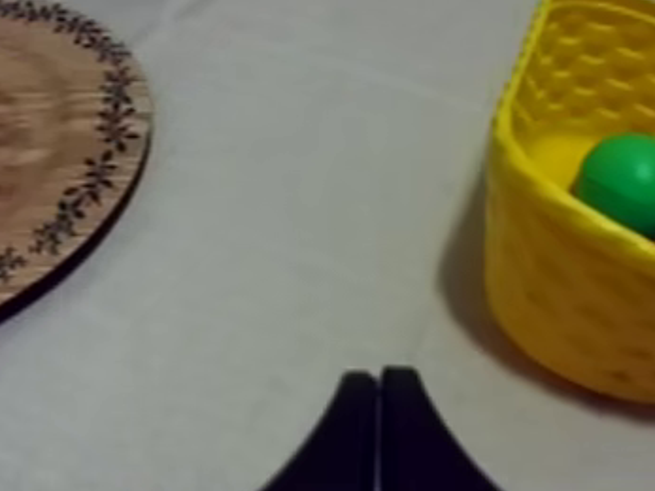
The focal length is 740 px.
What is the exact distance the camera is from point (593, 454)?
0.30 meters

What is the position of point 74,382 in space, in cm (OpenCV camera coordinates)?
(-10.7, 5.7, 29.2)

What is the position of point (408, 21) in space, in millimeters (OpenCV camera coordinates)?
(58, -164, 518)

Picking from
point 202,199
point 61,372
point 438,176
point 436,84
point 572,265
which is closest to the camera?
point 572,265

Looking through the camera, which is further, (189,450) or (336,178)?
(336,178)

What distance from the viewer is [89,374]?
0.30m

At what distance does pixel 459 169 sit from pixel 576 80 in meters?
0.09

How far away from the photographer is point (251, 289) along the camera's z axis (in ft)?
1.11

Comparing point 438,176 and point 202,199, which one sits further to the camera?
point 438,176

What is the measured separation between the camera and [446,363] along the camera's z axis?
1.061ft

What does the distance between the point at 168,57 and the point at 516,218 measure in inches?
10.67

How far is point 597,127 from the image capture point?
1.425 feet

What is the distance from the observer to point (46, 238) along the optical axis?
0.33 m

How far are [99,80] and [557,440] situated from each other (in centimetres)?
32.1

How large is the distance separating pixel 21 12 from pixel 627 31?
0.40m

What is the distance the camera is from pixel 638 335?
0.27m

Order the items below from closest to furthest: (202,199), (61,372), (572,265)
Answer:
(572,265), (61,372), (202,199)

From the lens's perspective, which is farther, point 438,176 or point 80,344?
point 438,176

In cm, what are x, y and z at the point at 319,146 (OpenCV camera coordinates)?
(-0.4, -5.6, 41.2)

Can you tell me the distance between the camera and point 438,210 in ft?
1.27

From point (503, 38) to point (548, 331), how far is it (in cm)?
29.8

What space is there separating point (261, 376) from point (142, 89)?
0.641ft

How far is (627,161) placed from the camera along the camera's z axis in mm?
358
